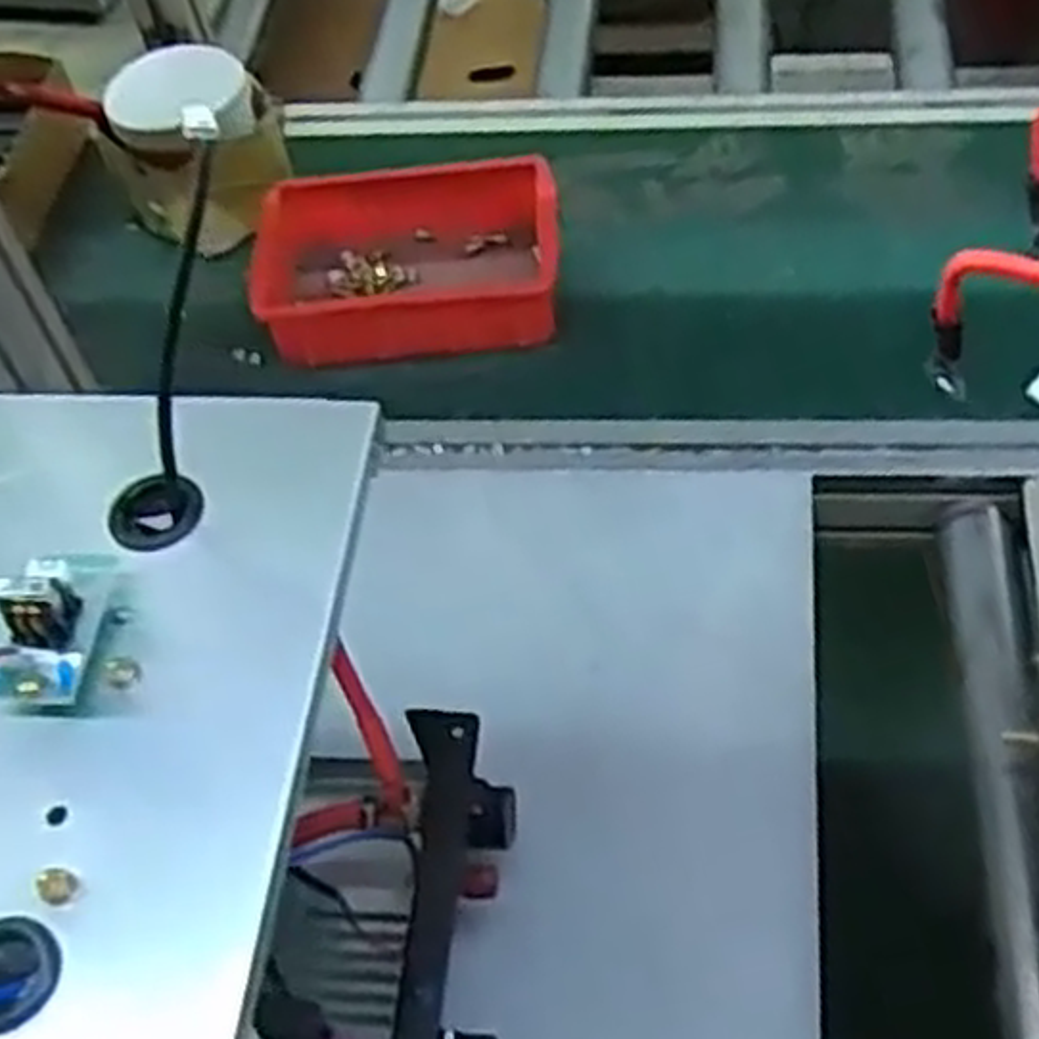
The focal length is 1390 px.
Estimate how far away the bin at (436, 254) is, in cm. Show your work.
Endpoints: (246, 277), (561, 248)
Real span ≈ 21.9 cm
Span in pixels = √((561 − 246)² + (277 − 248)²) = 316 px
Distance = focal length × real span ÷ span in pixels = 1390 × 21.9 ÷ 316 = 96.3 cm
